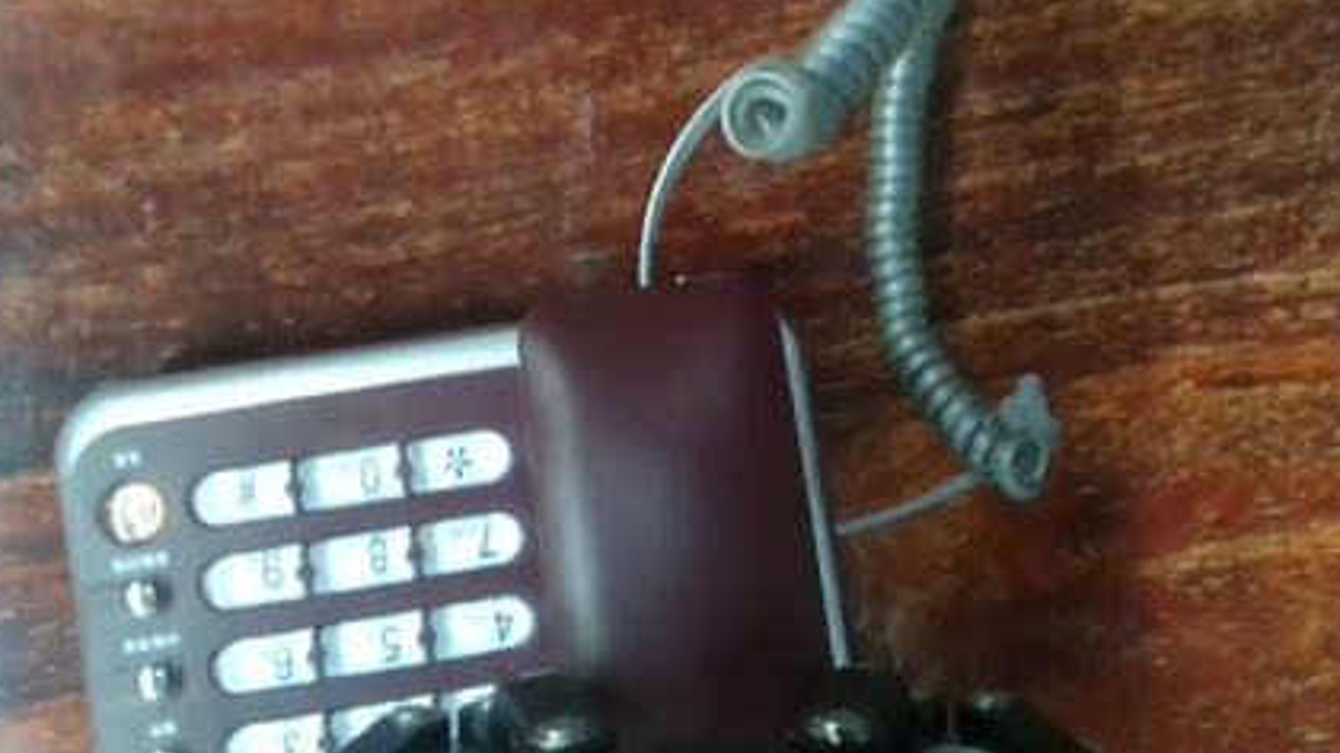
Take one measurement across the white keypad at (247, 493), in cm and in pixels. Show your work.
Real size ≈ 2.1 cm
Edges: (192, 503), (289, 487)
Size in the image = √((289 − 192)² + (503 − 487)²) = 98 px
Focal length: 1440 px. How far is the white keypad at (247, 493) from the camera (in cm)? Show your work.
Distance = focal length × real size / size in the image = 1440 × 2.1 / 98 = 30.9 cm
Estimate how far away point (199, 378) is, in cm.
31.7
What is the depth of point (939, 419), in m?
0.333
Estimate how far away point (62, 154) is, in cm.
33.4
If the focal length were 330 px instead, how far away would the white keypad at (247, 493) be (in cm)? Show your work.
Distance = focal length × real size / size in the image = 330 × 2.1 / 98 = 7.1 cm
